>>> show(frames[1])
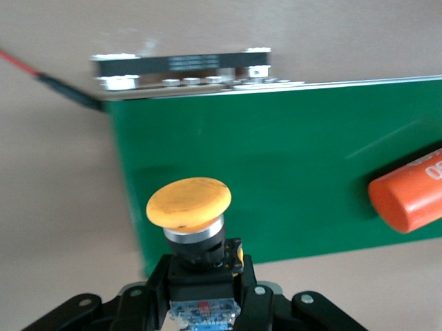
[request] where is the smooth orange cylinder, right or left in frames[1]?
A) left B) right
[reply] B
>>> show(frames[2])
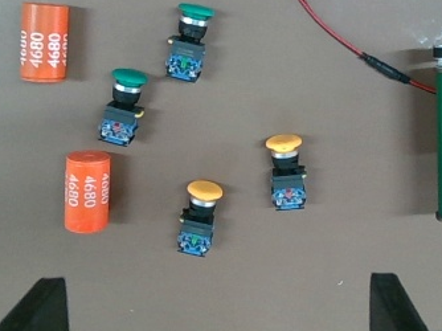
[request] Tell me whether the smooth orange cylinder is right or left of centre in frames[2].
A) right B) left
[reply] B
